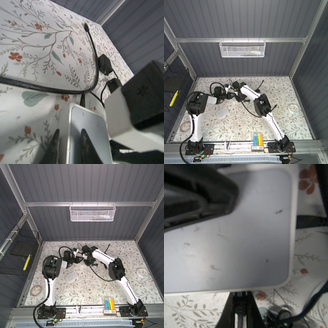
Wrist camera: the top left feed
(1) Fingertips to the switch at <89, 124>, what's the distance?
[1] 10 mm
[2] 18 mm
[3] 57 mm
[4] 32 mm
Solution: 4
